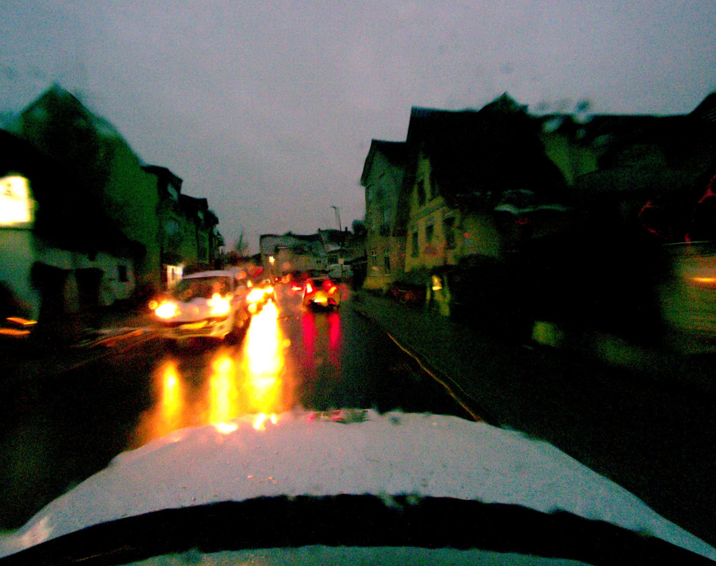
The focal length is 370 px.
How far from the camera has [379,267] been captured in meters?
32.5

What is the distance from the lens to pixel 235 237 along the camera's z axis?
153 feet

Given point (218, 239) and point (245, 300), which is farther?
point (218, 239)

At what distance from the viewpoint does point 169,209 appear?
2473 centimetres

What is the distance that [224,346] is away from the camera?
8439 mm

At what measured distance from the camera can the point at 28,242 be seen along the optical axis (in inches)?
456

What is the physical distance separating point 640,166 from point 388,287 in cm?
1496

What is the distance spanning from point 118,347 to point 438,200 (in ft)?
43.8

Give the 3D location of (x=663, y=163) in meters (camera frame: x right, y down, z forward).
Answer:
(12.37, -4.84, 15.63)

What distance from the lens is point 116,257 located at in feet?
63.1

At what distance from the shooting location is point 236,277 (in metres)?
10.1

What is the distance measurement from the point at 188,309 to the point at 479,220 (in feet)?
34.2

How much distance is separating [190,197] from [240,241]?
552 inches

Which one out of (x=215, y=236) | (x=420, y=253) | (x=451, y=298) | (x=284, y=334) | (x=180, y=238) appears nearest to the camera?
(x=284, y=334)

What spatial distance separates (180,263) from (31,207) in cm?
1996

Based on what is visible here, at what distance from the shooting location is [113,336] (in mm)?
9487

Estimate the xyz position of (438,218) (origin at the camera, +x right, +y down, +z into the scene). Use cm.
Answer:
(356, -288, 1672)

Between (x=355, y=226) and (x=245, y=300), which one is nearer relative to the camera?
(x=245, y=300)

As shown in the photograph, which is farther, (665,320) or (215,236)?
(215,236)

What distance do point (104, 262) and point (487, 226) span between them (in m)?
18.3

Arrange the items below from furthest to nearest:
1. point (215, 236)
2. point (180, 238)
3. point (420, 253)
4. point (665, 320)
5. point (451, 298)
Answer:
1. point (215, 236)
2. point (180, 238)
3. point (420, 253)
4. point (451, 298)
5. point (665, 320)

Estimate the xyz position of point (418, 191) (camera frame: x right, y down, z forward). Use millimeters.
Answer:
(3073, -4750, 19254)

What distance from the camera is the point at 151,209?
22.4 meters
